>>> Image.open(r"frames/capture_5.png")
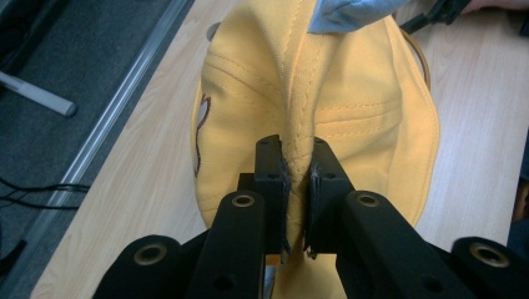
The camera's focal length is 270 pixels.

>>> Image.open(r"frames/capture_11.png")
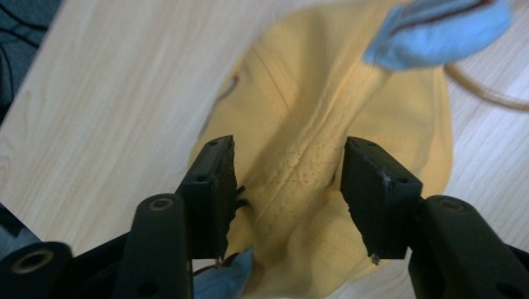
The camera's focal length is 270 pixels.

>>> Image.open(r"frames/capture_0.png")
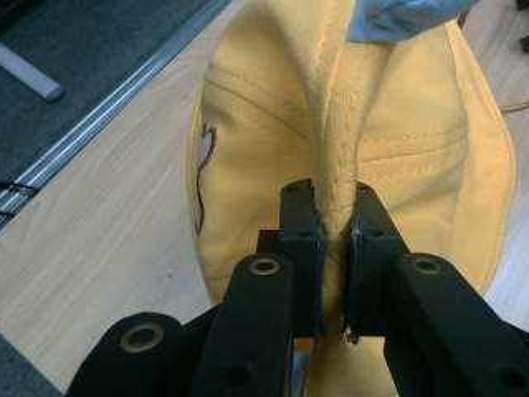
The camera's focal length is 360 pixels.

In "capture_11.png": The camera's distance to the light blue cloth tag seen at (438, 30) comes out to 8.9cm.
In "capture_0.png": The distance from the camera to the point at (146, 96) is 49.8cm.
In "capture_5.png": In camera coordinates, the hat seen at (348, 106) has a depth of 12.7cm.
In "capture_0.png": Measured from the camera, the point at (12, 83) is 145.0cm away.
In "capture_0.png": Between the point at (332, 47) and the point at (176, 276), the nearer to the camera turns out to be the point at (332, 47).
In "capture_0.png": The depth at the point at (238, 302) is 6.5cm.
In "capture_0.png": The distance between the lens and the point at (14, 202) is 122.3cm.
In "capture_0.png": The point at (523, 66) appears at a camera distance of 44.1cm.
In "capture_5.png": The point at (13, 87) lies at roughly 138.6cm from the camera.
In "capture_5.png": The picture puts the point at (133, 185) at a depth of 45.2cm.
